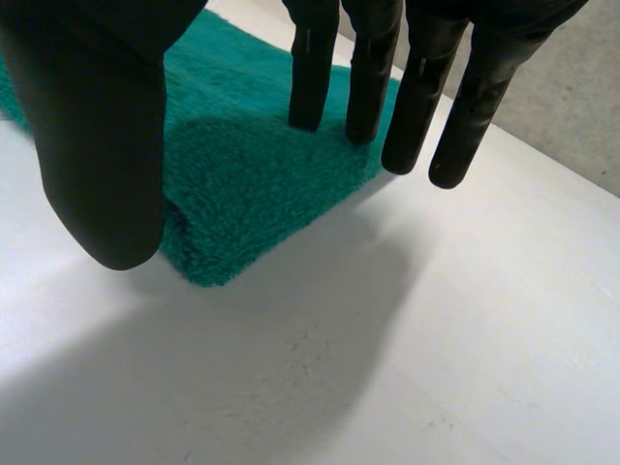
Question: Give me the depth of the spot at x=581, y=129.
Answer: 518mm.

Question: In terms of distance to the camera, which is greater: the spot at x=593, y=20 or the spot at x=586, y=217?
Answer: The spot at x=593, y=20.

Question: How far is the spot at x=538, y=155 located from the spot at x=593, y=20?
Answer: 172mm.

